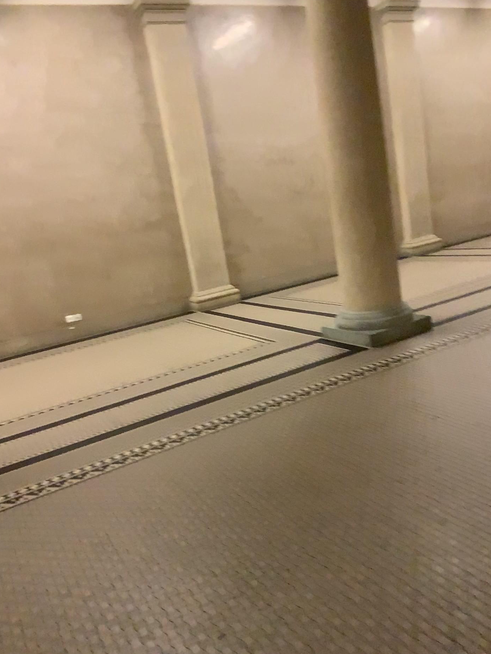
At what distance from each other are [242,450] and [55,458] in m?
1.24

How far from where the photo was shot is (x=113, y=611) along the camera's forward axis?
6.85 feet

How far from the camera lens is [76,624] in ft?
6.73

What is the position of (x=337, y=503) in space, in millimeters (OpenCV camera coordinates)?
(417, 798, 2547)

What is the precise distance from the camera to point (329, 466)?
9.48 feet

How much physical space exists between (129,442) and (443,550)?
213 cm

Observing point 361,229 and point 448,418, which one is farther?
point 361,229

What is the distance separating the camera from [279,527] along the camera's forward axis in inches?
96.2

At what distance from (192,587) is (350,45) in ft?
13.9

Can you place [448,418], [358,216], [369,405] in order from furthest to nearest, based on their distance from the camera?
[358,216], [369,405], [448,418]

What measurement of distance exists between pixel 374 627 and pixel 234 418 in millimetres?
2033

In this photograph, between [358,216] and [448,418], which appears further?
[358,216]

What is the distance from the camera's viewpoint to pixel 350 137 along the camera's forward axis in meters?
4.71

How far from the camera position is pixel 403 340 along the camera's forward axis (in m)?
4.82

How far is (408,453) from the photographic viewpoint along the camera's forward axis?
2.89m

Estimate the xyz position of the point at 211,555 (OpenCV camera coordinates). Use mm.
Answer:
(-141, 943, 2320)

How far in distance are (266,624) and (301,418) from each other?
1733 mm

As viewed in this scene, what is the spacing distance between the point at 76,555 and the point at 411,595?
1.42m

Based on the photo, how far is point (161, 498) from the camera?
2.86 metres

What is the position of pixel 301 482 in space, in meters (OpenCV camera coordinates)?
(0.27, 0.77, 2.79)

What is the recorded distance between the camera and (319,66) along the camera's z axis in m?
4.66

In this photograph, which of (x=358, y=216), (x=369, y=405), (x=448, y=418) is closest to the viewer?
(x=448, y=418)
